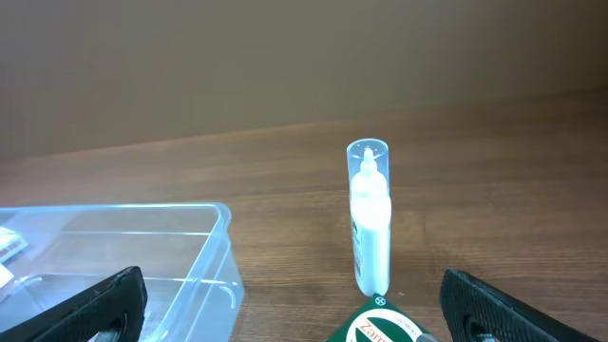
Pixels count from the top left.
What does the arm have to do, in the gripper's frame, to bring its fingertips to the green box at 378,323?
1. left 56 millimetres / down 123 millimetres / forward 85 millimetres
2. right 56 millimetres / up 123 millimetres / forward 85 millimetres
3. right 56 millimetres / down 123 millimetres / forward 85 millimetres
4. left 56 millimetres / up 123 millimetres / forward 85 millimetres
3

Please report the left/right offset of the bottle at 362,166 from the gripper.
1. left 41 millimetres
2. right 41 millimetres
2

Is the container at 87,240 located at the right of the gripper, in this picture?
1. No
2. Yes
1

how far forward along the approach axis is the container at 87,240 relative to the finger tips
1. 330 millimetres
2. 183 millimetres
3. 101 millimetres
2

